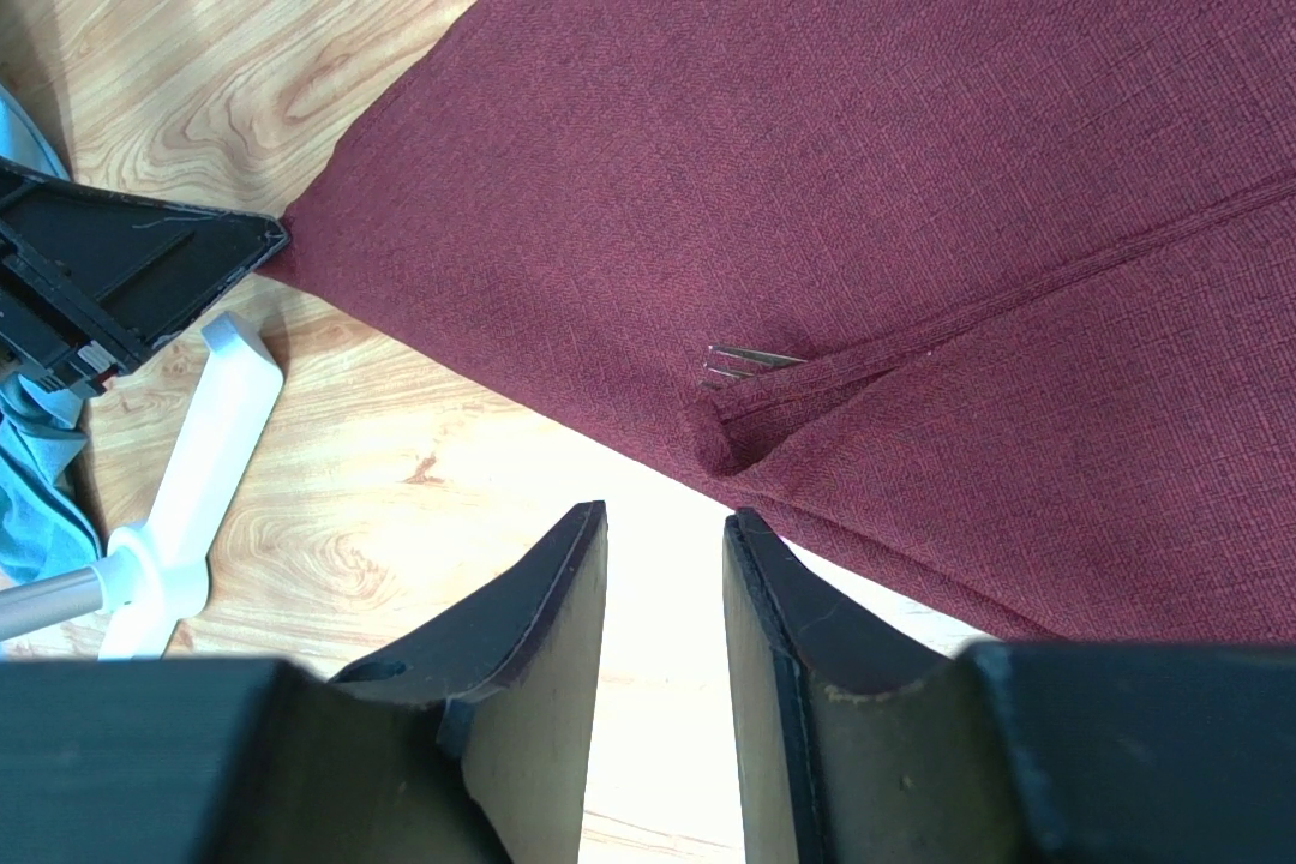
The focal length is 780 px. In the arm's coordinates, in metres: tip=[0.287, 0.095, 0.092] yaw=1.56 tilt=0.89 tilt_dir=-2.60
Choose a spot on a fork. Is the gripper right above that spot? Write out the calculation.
Fork: pixel (751, 363)
Spot straight below the gripper: (811, 456)
Gap right in the image ≈ -0.020 m
Gap up in the image ≈ 0.025 m
Image right, in the arm's axes = (cos(yaw), sin(yaw)) = (cos(1.56), sin(1.56)) = (0.011, 1.000)
Image up, in the arm's axes = (-sin(yaw), cos(yaw)) = (-1.000, 0.011)
Move = gap right × image right + gap up × image up = -0.020 × (0.011, 1.000) + 0.025 × (-1.000, 0.011) = (-0.025, -0.020) m
Target = tip + move = (0.287, 0.095) + (-0.025, -0.020) = (0.262, 0.075) m
Distance to move = √((-0.025)² + (-0.020)²) = 0.032 m
Lined up (within 0.02 m)? 0.032 ≥ 0.02, so no
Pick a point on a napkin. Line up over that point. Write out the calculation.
Napkin: pixel (988, 217)
Spot straight below the gripper: (811, 456)
Gap right in the image ≈ 0.041 m
Gap up in the image ≈ 0.060 m
Image right, in the arm's axes = (cos(yaw), sin(yaw)) = (cos(1.56), sin(1.56)) = (0.011, 1.000)
Image up, in the arm's axes = (-sin(yaw), cos(yaw)) = (-1.000, 0.011)
Move = gap right × image right + gap up × image up = 0.041 × (0.011, 1.000) + 0.060 × (-1.000, 0.011) = (-0.060, 0.042) m
Target = tip + move = (0.287, 0.095) + (-0.060, 0.042) = (0.227, 0.137) m
Distance to move = √((-0.060)² + 0.042²) = 0.073 m
Lined up to begin with (within 0.02 m)? 0.073 ≥ 0.02, so no
